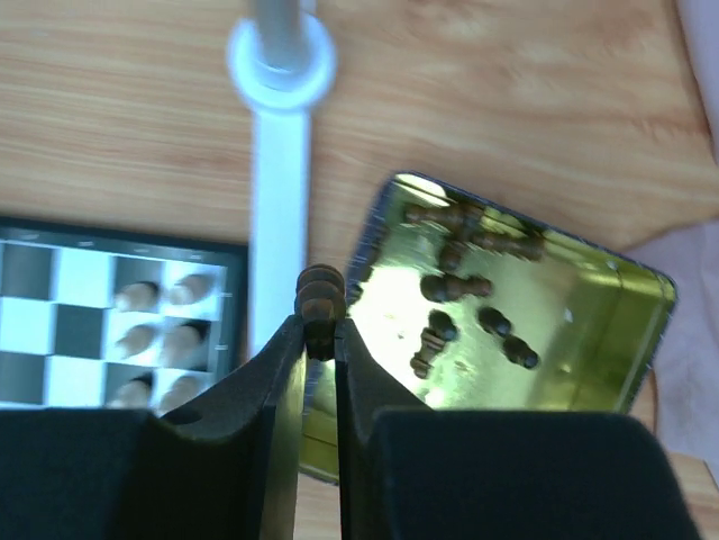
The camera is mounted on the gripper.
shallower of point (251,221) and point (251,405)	point (251,405)
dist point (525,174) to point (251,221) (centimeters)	17.3
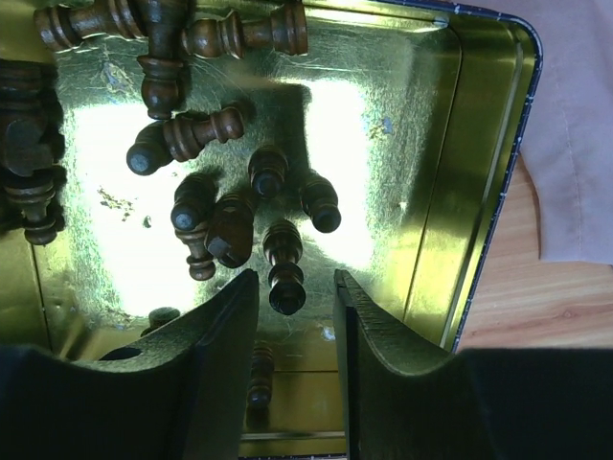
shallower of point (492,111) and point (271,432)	point (492,111)
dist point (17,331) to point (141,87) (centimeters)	10.7
